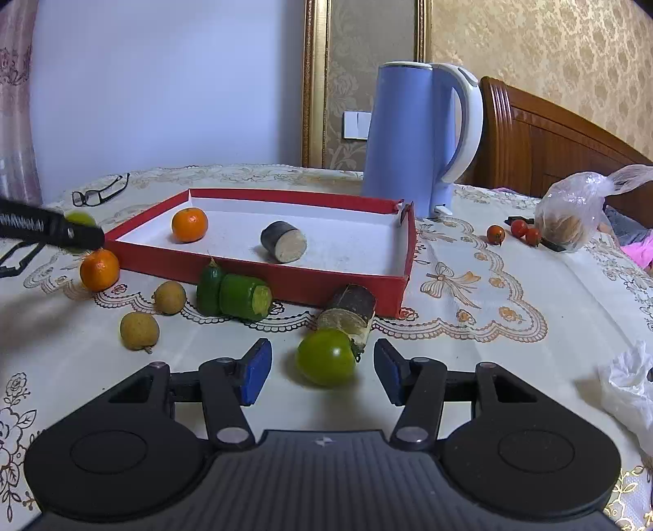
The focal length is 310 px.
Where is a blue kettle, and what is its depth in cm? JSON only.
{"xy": [413, 159], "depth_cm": 39.4}
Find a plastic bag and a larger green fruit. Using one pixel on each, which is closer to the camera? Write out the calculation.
Plastic bag: pixel (570, 213), depth ≈ 31.0 cm
Larger green fruit: pixel (325, 356), depth ≈ 16.3 cm
Compare the depths: 16.3 < 31.0
Closer to the camera: larger green fruit
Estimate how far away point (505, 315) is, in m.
0.232
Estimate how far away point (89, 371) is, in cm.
16.0
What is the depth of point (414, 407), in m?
0.067
